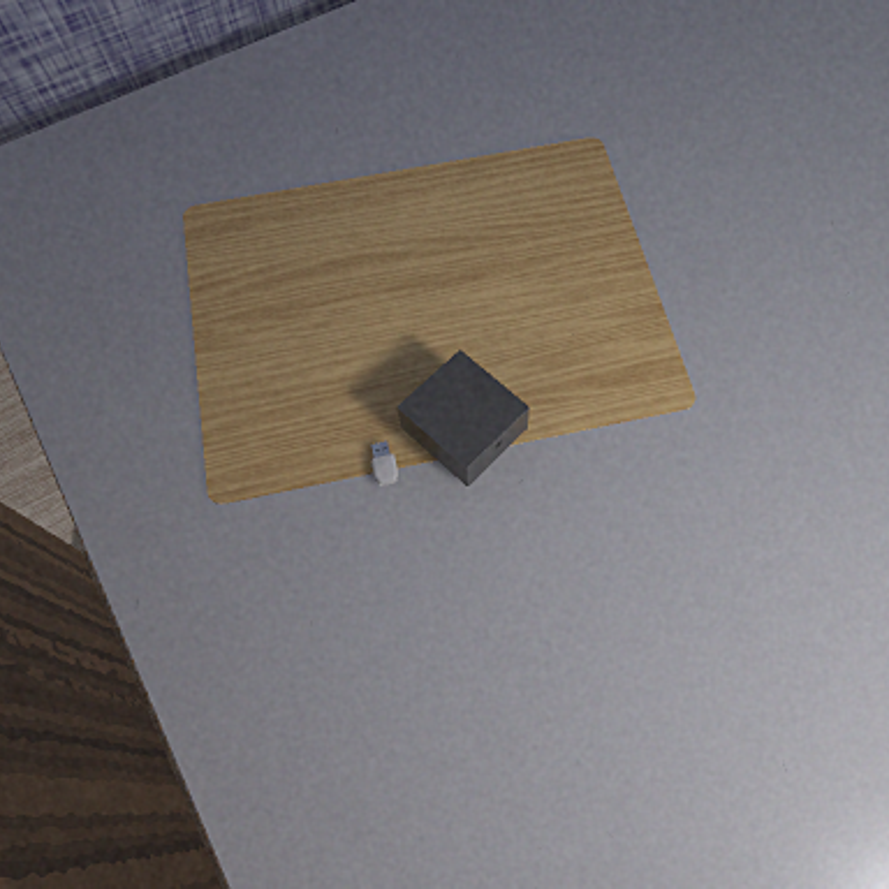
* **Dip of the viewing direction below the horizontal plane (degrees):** 66 deg
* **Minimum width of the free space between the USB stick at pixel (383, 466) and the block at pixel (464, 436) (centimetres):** 1.6 centimeters
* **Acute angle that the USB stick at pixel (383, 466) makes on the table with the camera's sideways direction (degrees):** 77 deg
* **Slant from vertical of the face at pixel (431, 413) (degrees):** 90 deg
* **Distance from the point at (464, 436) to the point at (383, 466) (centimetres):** 6.6 centimeters
